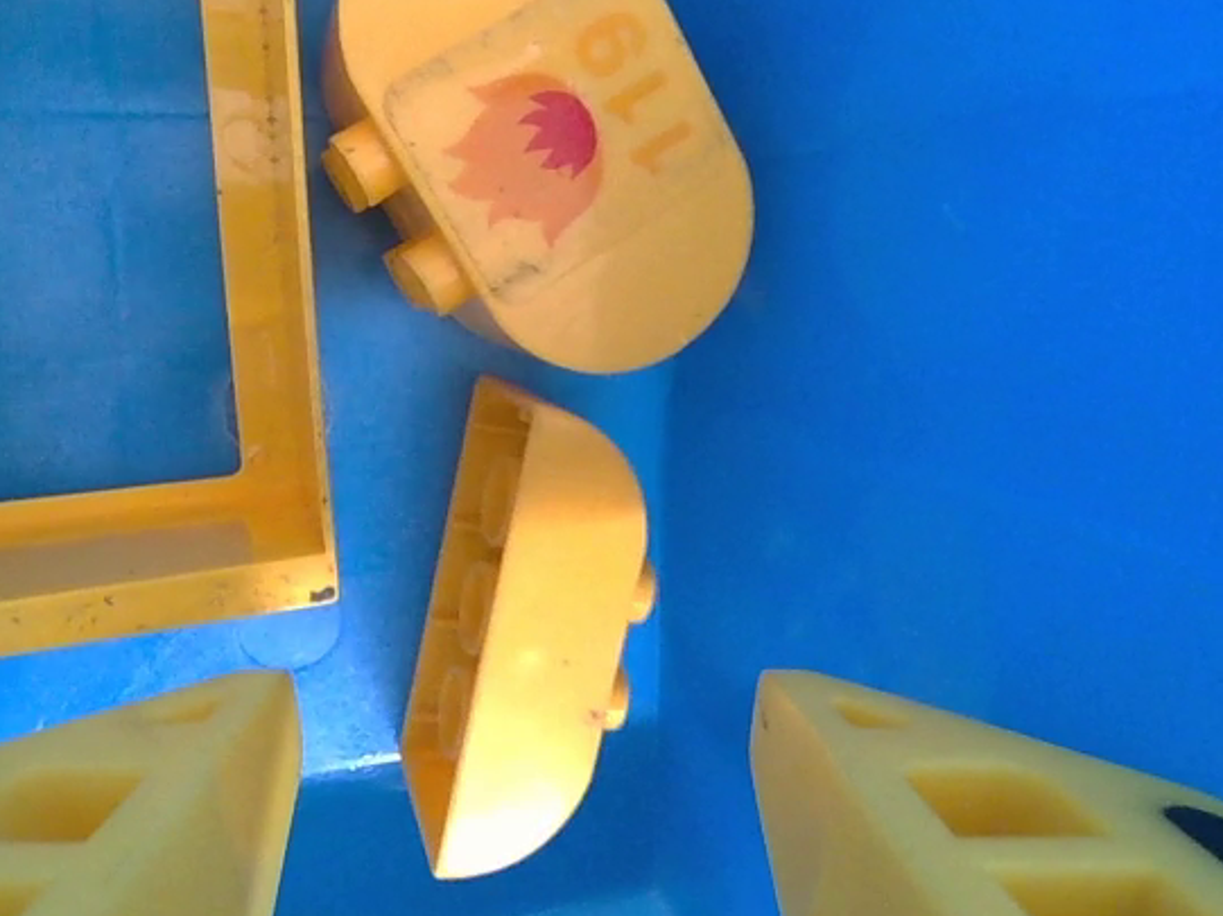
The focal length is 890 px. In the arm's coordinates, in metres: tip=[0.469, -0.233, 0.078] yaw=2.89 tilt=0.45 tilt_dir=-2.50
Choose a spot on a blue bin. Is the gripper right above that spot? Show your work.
Blue bin: pixel (932, 469)
Spot straight below the gripper: (480, 649)
Error right in the image ~ 0.042 m
Error up in the image ~ 0.025 m
Image right, in the arm's axes = (cos(yaw), sin(yaw)) = (cos(2.89), sin(2.89)) = (-0.969, 0.249)
Image up, in the arm's axes = (-sin(yaw), cos(yaw)) = (-0.249, -0.969)
Move = error right * image right + error up * image up = 0.042 * (-0.969, 0.249) + 0.025 * (-0.249, -0.969) = (-0.047, -0.014) m
New position = tip + move = (0.469, -0.233) + (-0.047, -0.014) = (0.422, -0.247) m
Distance to move = sqrt((-0.047)**2 + (-0.014)**2) = 0.049 m
Lined up (within 0.02 m)? 0.049 >= 0.02, so no
